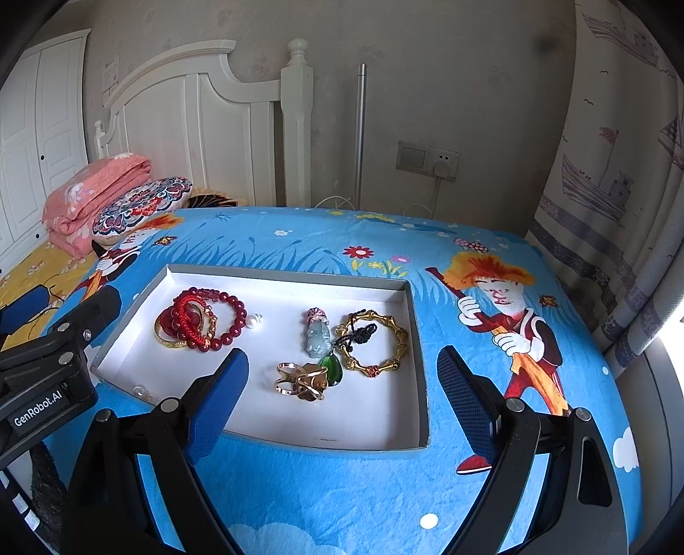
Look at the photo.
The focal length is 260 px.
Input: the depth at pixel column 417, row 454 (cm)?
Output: About 15.8 cm.
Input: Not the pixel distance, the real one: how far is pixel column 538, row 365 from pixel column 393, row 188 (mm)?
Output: About 641 mm.
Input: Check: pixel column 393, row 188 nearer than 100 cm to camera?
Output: Yep.
